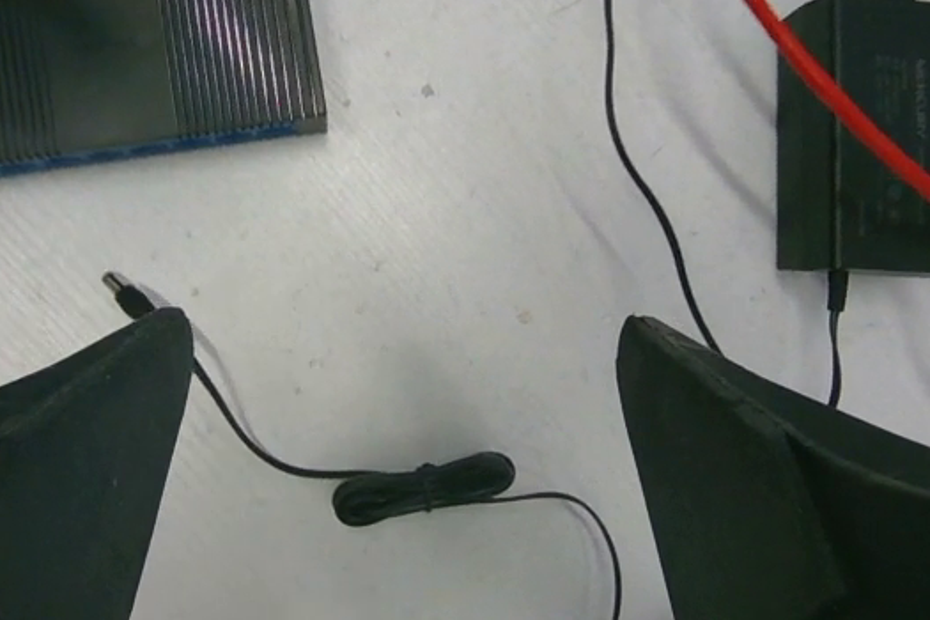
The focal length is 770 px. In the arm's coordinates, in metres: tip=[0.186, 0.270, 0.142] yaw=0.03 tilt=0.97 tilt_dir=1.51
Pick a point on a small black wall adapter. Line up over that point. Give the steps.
Small black wall adapter: at (858, 225)
Where the gripper would land: (359, 317)
Error right in the image ≈ 0.178 m
Error up in the image ≈ 0.032 m
Image right, in the arm's axes = (cos(yaw), sin(yaw)) = (cos(0.03), sin(0.03)) = (1.000, 0.030)
Image up, in the arm's axes = (-sin(yaw), cos(yaw)) = (-0.030, 1.000)
Move = error right × image right + error up × image up = 0.178 × (1.000, 0.030) + 0.032 × (-0.030, 1.000) = (0.177, 0.037) m
Target = tip + move = (0.186, 0.270) + (0.177, 0.037) = (0.363, 0.307) m
Length of the move = √(0.177² + 0.037²) = 0.181 m
Lined up already (within 0.02 m)? 0.181 ≥ 0.02, so no
